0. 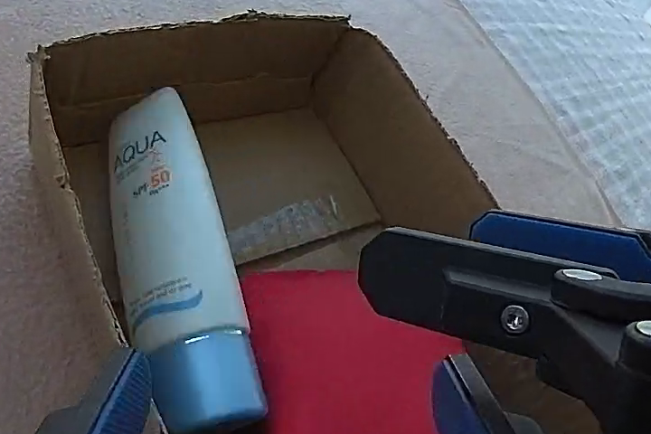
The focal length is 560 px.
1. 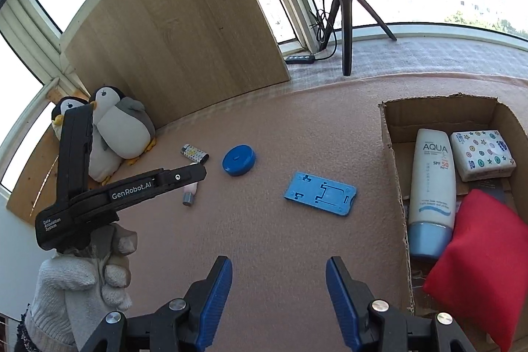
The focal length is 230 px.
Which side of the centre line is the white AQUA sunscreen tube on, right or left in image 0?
left
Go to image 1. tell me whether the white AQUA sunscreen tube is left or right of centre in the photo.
right
